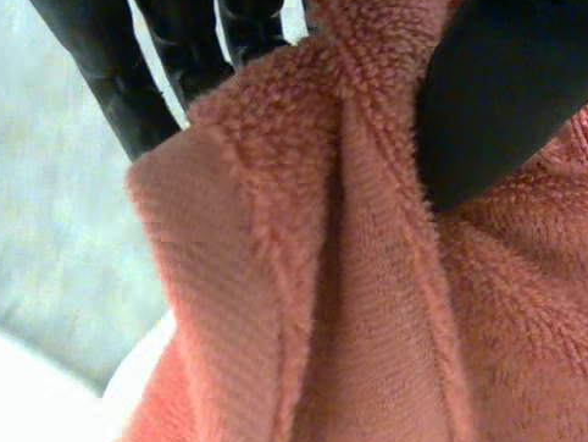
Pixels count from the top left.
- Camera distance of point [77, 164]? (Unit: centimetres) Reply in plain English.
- The depth of point [77, 164] is 53.7cm.
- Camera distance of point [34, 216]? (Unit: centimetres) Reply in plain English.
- The depth of point [34, 216] is 53.4cm.
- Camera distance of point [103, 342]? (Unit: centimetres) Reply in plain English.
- The depth of point [103, 342] is 58.7cm.
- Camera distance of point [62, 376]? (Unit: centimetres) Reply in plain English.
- The depth of point [62, 376] is 55.7cm.
